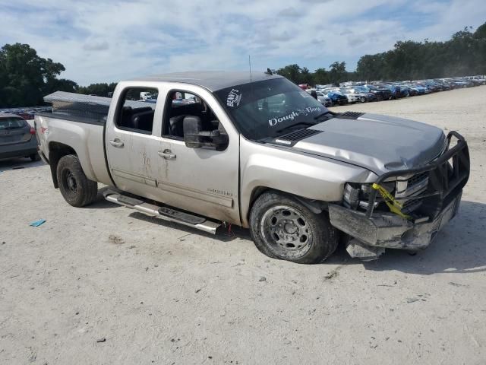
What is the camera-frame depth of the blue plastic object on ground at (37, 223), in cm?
585.2
